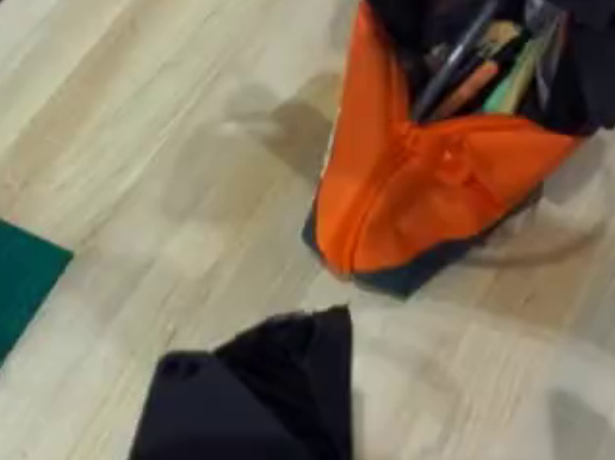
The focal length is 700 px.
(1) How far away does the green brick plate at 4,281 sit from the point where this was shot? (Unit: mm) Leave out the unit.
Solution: 438
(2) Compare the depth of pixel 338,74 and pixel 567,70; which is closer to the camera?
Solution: pixel 567,70
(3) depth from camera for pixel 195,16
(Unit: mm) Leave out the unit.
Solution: 512
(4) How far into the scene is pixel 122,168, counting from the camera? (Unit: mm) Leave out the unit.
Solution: 466
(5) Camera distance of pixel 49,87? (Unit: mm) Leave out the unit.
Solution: 500
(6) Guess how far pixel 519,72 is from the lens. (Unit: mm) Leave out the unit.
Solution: 423
